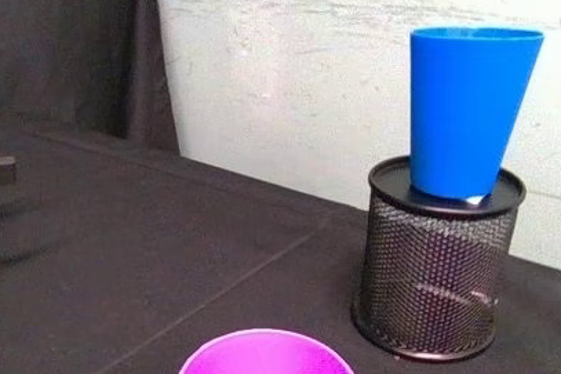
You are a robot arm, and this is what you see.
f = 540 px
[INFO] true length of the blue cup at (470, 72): 9.2 cm
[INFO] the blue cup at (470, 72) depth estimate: 25.4 cm
